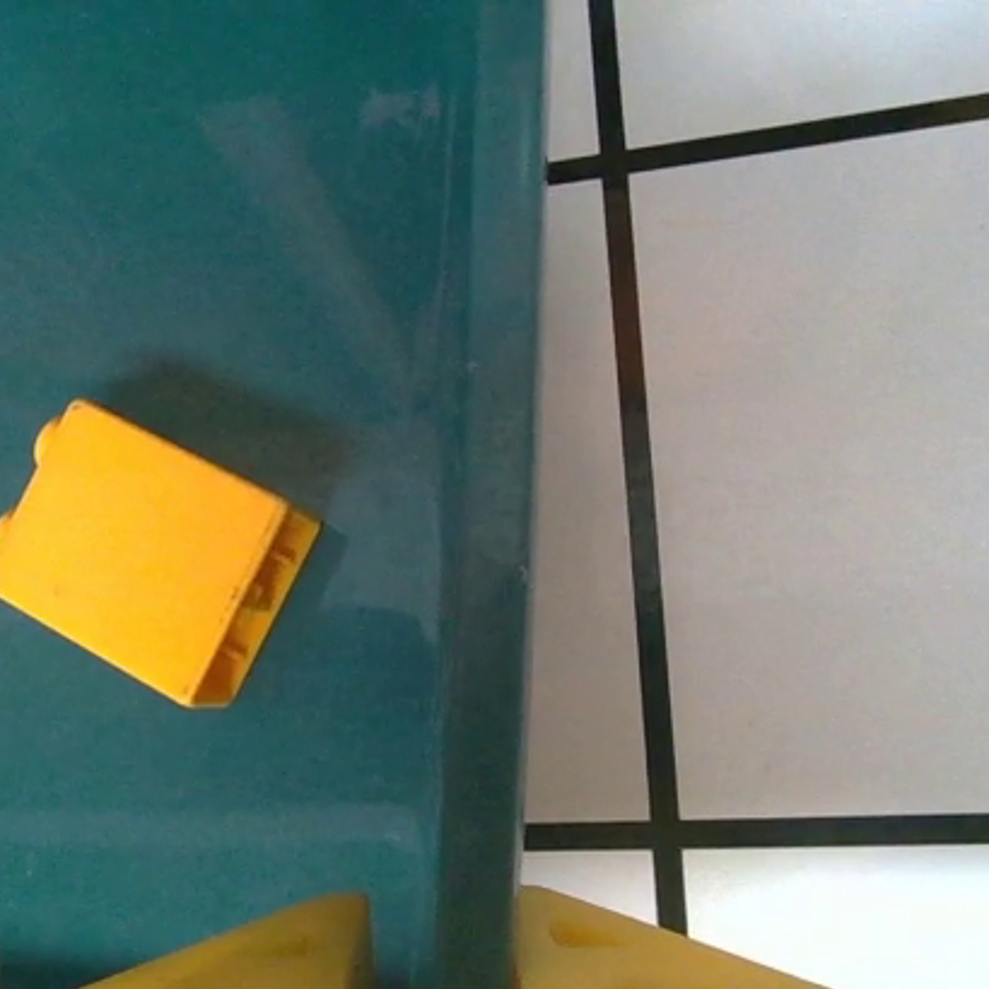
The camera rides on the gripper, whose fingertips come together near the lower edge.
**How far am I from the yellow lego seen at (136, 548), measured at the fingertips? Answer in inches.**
Close to 2.8 inches.

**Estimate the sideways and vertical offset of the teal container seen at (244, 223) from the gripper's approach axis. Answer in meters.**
Go 0.028 meters left and 0.057 meters up.

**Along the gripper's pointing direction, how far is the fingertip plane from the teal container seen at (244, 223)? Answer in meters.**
0.095 meters in the pointing direction.

